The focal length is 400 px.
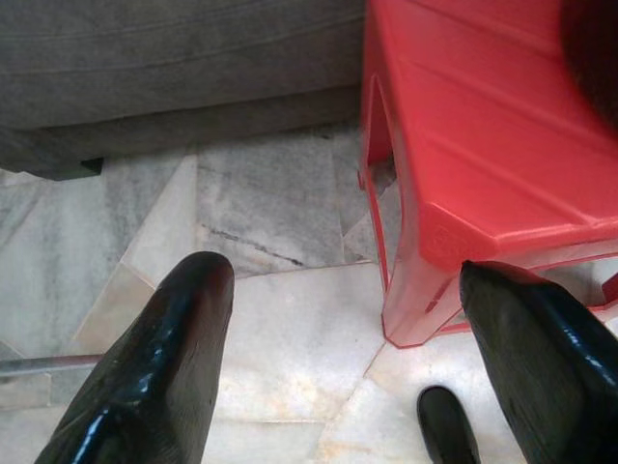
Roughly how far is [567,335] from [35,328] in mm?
984

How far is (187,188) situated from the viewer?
82.2cm

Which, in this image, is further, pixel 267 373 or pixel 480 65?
pixel 267 373

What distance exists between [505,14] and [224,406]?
2.191ft

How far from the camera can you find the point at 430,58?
268 mm

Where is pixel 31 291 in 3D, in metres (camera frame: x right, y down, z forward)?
(-0.605, 0.129, 0.838)

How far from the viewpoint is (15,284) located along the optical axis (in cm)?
85.2

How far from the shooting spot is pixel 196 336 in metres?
0.069

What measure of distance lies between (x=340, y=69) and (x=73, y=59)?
0.328m

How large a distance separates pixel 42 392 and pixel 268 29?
80.8 cm

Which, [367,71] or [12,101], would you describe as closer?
[367,71]

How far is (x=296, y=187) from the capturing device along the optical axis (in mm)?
770

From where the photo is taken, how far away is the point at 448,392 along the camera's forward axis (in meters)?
0.590

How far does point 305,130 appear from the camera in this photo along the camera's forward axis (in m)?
0.807

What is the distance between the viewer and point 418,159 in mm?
246

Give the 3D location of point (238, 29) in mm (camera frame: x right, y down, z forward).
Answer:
(-82, -226, 434)

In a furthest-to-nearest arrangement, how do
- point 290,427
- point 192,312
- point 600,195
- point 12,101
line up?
1. point 290,427
2. point 12,101
3. point 600,195
4. point 192,312

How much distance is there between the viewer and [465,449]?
1.773 feet

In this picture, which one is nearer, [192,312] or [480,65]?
[192,312]

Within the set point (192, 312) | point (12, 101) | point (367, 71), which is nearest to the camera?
point (192, 312)

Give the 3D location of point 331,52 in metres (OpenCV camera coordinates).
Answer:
(0.025, -0.215, 0.466)

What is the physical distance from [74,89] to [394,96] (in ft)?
1.499

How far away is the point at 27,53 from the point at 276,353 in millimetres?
553
